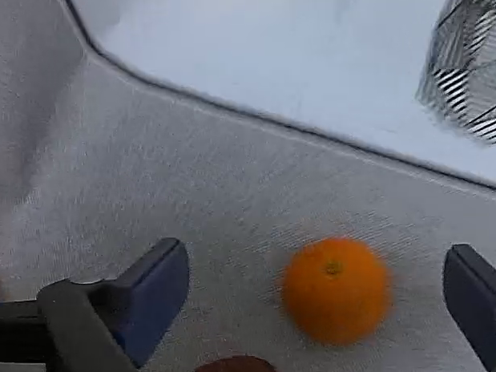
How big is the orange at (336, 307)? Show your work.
Real size ≈ 3.8 cm
Edge pixels: (336, 238), (336, 345)
Apparent size = 345 - 238 = 107 px
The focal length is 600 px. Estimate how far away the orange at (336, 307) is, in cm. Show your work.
Depth = focal length * real size / apparent size = 600 * 3.8 / 107 = 21.3 cm
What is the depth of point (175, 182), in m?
0.26
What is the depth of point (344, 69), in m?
0.29
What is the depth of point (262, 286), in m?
0.23
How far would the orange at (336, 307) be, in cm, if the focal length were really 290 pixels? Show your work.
Depth = focal length * real size / apparent size = 290 * 3.8 / 107 = 10.3 cm
